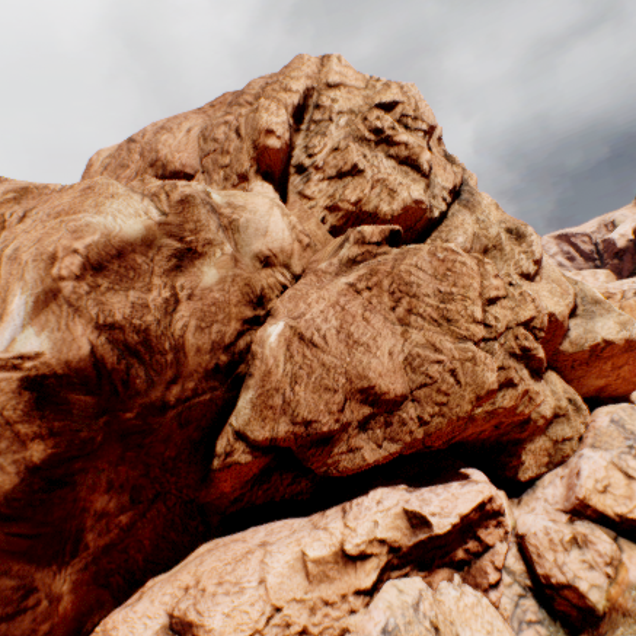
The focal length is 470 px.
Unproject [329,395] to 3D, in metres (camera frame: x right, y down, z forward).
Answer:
(0.51, 2.79, 17.30)

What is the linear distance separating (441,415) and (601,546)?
29.8 feet

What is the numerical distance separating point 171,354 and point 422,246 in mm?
12333

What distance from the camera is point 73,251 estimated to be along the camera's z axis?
43.1ft

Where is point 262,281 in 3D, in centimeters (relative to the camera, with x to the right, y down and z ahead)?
(-218, -155, 1961)

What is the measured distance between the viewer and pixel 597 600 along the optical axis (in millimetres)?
17696

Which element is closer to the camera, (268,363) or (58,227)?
(58,227)

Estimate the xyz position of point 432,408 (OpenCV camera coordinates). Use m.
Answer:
(4.54, 3.48, 17.90)

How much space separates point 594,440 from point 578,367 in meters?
3.84

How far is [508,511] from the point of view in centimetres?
2237

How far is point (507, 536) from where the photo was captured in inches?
805

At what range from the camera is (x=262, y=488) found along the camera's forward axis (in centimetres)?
1998

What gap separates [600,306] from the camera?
898 inches

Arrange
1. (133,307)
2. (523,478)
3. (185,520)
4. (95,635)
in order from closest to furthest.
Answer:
1. (133,307)
2. (95,635)
3. (185,520)
4. (523,478)

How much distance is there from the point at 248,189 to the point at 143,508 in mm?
13980

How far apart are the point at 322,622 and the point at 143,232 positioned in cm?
1404

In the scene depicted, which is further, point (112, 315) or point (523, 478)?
point (523, 478)

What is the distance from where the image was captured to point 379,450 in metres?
18.3

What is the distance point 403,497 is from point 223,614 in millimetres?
7559

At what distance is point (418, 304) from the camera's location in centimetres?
1856

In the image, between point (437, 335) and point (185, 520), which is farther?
point (185, 520)

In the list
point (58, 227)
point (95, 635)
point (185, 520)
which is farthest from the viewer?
point (185, 520)

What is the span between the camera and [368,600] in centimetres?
1700
